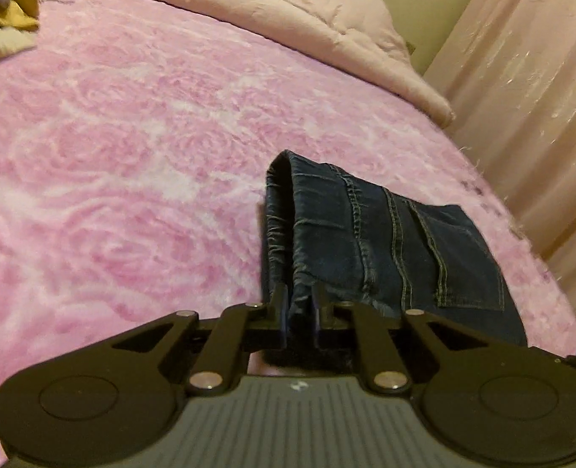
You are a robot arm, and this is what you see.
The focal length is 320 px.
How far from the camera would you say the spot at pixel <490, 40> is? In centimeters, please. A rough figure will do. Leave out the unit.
137
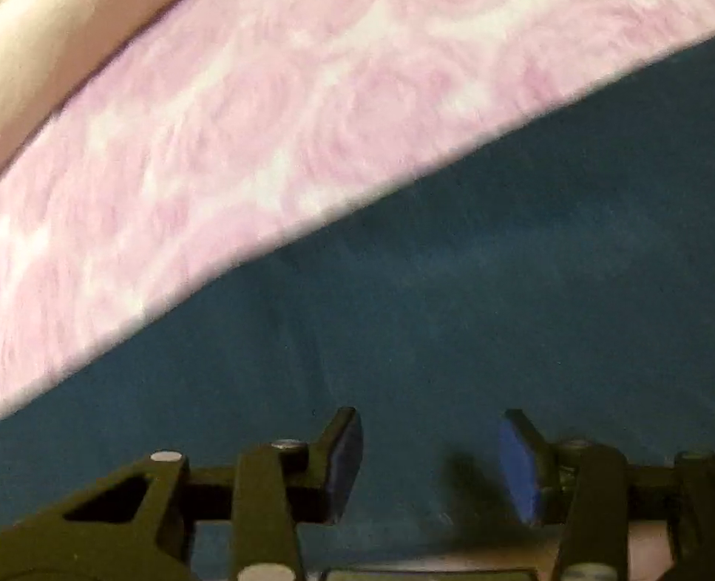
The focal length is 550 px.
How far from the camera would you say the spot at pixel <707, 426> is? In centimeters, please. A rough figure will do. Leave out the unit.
17
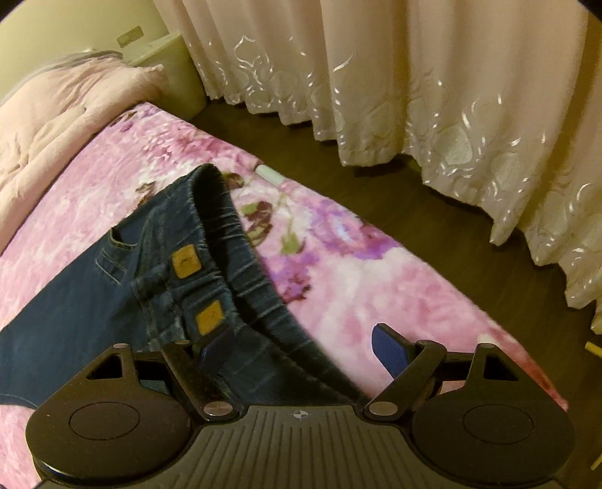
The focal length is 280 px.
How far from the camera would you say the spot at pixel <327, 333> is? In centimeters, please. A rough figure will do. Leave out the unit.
22
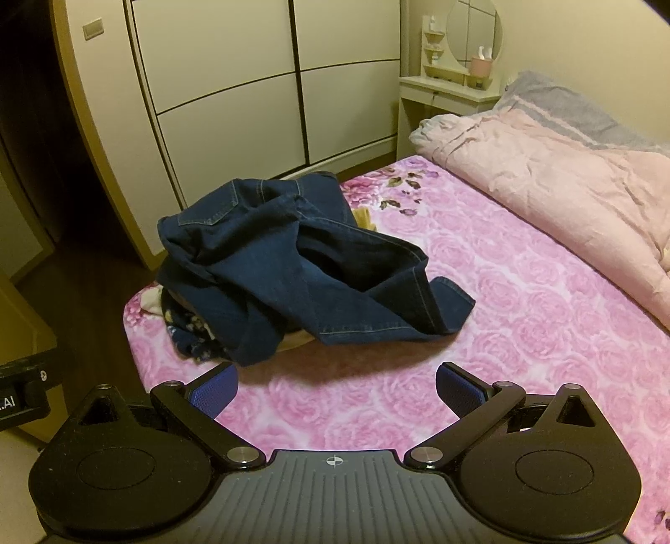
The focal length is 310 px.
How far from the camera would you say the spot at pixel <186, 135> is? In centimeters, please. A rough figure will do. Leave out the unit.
132
